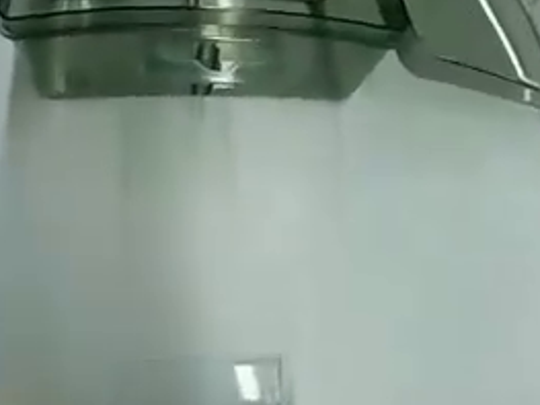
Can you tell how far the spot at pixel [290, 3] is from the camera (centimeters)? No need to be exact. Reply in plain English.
From the lens, the spot at pixel [290, 3] is about 17 centimeters away.
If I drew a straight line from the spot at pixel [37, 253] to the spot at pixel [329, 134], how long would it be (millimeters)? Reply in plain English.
Measured point to point, the spot at pixel [37, 253] and the spot at pixel [329, 134] are 106 millimeters apart.
